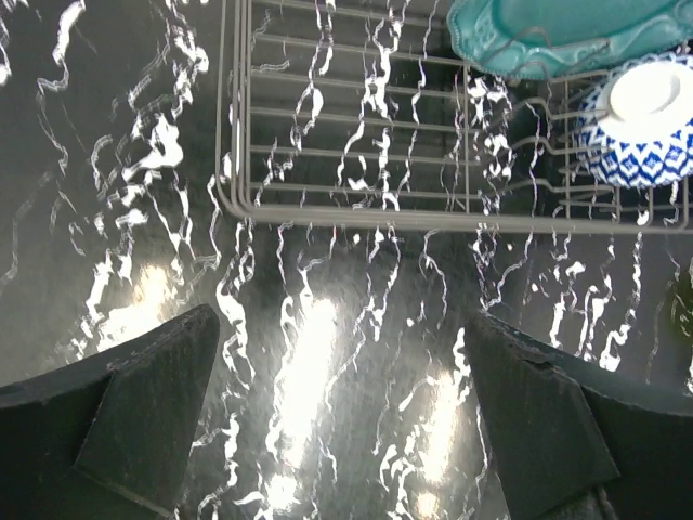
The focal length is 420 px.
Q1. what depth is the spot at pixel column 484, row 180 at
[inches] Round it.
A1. about 16 in

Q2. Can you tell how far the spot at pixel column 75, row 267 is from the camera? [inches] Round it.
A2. about 13 in

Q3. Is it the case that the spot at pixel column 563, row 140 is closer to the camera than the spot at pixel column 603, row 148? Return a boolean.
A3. false

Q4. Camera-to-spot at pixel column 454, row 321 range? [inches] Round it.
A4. about 16 in

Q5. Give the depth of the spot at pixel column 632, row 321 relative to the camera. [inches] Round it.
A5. about 18 in

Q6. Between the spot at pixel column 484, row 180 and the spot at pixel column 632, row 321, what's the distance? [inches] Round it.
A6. about 9 in

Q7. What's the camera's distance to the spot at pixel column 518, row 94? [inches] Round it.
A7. about 16 in

